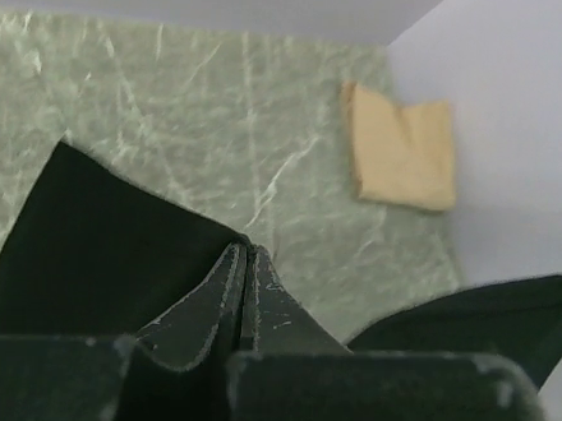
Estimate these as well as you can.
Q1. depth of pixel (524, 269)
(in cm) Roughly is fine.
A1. 87 cm

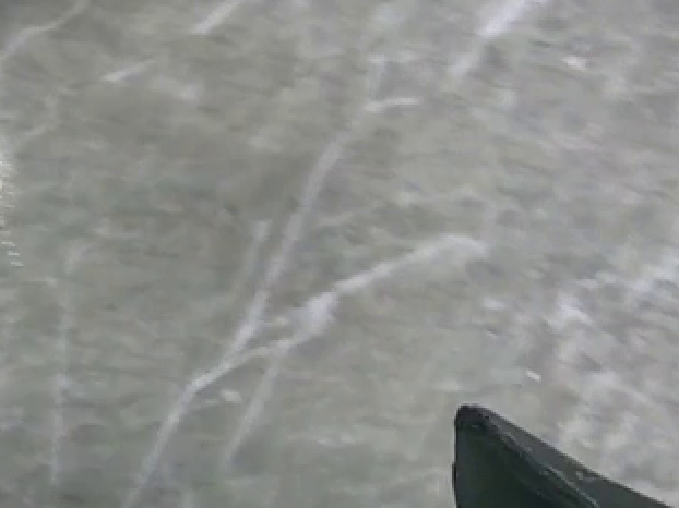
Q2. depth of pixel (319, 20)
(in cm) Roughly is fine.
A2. 39 cm

